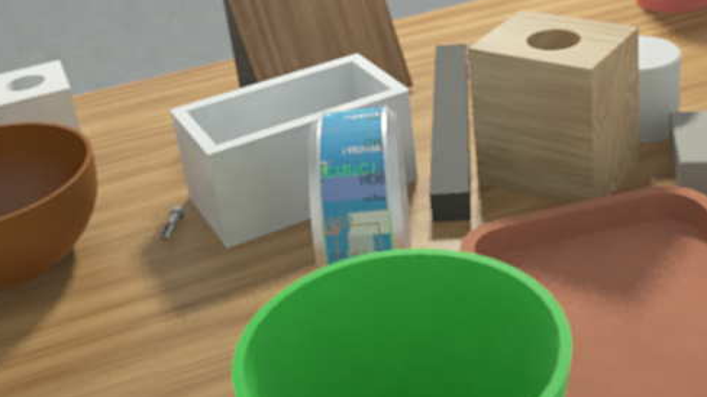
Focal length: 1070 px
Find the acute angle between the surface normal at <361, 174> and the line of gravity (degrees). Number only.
40
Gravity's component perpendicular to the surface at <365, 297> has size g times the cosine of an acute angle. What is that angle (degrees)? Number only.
81
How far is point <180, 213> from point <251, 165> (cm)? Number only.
6.0
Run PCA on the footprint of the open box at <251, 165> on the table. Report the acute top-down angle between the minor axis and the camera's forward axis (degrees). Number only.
26
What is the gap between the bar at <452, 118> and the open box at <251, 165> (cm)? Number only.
0.8
